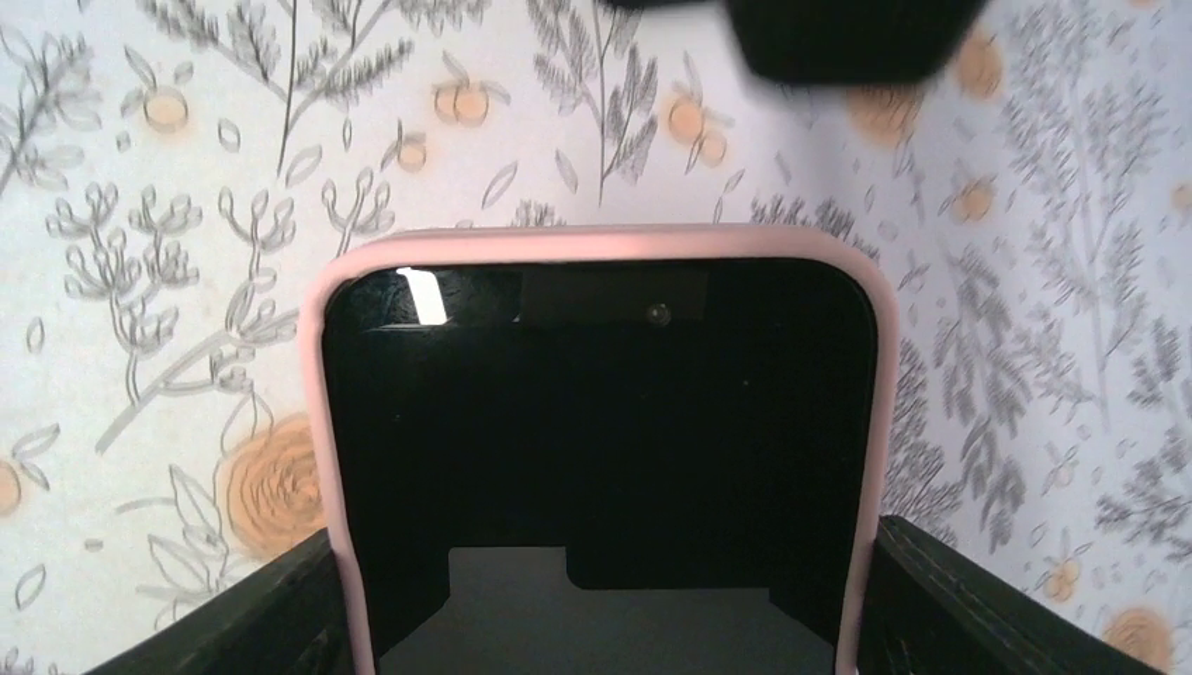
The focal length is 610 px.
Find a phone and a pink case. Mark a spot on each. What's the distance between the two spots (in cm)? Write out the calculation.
Phone: pixel (602, 394), depth: about 7.7 cm
Pink case: pixel (564, 245), depth: about 7.0 cm
Offset across the image: about 1.8 cm
Depth offset = 7.7 - 7.0 = 0.7 cm
Straight-line distance = sqrt(offset across the image^2 + depth offset^2) = sqrt(1.8^2 + 0.7^2) = 1.9 cm
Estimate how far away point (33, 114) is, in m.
0.13
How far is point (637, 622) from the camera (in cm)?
8.6
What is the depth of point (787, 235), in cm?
7.2
